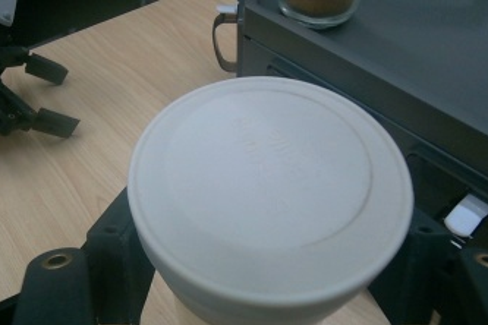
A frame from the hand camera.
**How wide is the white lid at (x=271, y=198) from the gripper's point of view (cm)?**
5.9 cm

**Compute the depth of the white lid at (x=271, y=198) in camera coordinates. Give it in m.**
0.065 m

